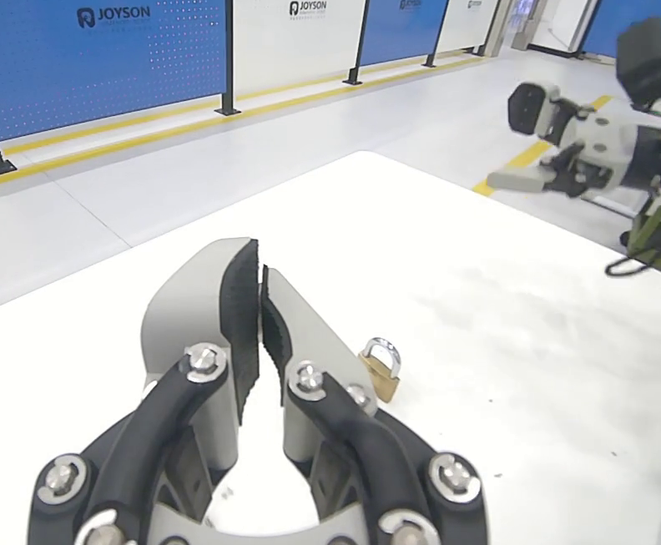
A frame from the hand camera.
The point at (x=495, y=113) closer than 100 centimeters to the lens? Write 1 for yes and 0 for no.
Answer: 0
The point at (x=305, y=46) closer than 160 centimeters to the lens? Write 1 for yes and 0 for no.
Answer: 0
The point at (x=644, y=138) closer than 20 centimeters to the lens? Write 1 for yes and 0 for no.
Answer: 0
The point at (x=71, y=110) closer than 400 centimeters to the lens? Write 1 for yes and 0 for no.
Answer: 1
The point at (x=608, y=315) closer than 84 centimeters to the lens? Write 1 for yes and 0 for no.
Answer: 1
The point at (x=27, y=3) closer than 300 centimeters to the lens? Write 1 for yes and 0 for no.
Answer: 1
